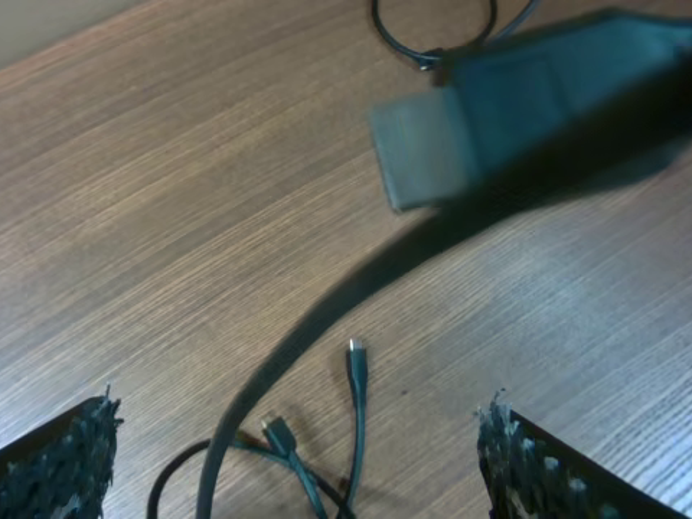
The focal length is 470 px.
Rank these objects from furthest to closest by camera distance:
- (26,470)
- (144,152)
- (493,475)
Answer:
1. (144,152)
2. (493,475)
3. (26,470)

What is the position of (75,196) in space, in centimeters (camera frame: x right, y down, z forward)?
(-20.9, -4.8, 34.3)

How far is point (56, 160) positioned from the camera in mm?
350

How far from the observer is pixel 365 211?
0.37 metres

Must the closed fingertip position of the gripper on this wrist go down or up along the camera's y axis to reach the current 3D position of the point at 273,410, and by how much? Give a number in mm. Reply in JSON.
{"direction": "down", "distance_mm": 68}

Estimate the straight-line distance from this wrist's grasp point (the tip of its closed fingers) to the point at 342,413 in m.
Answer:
0.23

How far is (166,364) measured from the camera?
0.31 meters

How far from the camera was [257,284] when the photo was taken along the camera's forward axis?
33.9 centimetres

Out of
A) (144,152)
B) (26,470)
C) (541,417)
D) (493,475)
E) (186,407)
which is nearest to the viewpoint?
(26,470)

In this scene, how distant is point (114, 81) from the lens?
37.8 cm

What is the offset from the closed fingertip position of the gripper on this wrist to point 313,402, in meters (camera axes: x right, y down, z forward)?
(-0.013, 0.064, 0.223)

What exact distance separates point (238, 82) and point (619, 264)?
1.111 ft

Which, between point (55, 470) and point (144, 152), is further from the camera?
point (144, 152)

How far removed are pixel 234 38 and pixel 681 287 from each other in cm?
41.6

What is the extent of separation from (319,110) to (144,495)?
0.31 metres

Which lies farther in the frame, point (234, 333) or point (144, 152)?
point (144, 152)

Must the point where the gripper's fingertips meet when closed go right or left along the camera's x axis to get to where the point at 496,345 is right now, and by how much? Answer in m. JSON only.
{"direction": "right", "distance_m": 0.117}

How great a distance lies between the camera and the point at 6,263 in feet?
1.05

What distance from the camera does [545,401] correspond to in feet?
1.11

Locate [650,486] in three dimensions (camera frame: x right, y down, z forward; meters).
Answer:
(0.203, 0.152, 0.329)

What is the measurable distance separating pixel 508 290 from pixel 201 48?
32.5 cm

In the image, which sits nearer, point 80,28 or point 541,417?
point 541,417

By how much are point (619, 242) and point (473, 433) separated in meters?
0.19

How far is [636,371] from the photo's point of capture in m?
0.35

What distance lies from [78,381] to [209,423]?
3.73 inches

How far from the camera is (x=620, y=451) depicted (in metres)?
0.33

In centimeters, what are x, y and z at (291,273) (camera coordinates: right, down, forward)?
(-4.1, 1.0, 34.5)
